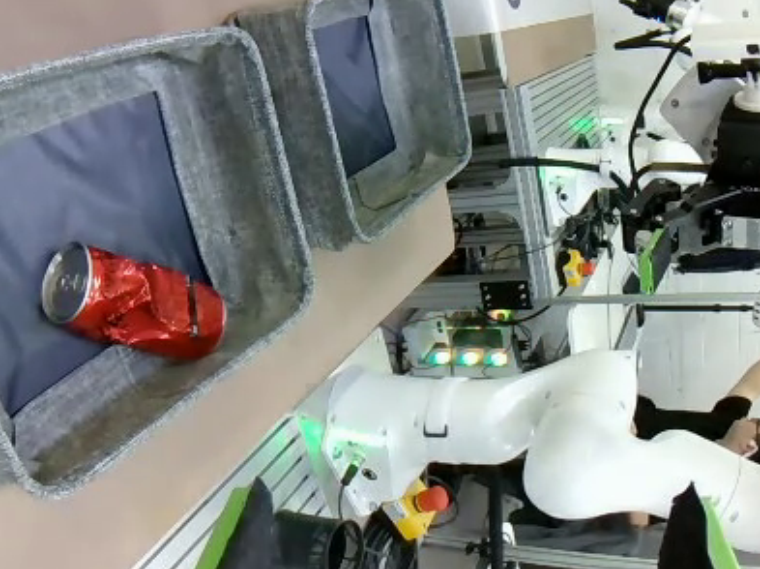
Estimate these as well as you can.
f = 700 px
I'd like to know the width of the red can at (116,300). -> ~2.3 in
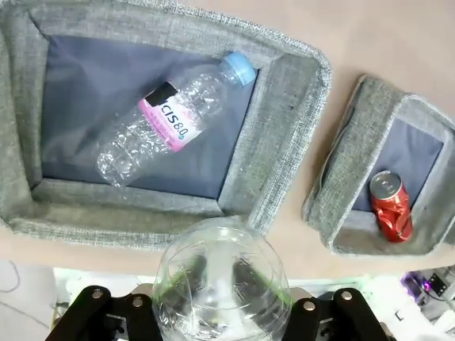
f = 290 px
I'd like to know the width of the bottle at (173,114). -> ~2.4 in
